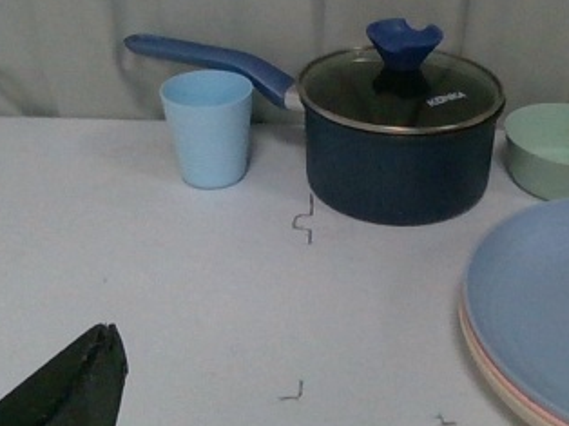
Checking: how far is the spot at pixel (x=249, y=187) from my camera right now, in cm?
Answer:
The depth is 62.7cm.
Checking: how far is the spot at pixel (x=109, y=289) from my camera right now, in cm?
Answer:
The depth is 51.9cm.
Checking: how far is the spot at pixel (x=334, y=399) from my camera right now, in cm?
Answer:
The depth is 42.6cm.
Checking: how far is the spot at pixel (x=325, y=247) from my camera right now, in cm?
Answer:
The depth is 55.4cm.
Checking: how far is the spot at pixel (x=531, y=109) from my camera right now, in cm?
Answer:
The depth is 65.7cm.
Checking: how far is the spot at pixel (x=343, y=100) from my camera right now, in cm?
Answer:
The depth is 55.7cm.
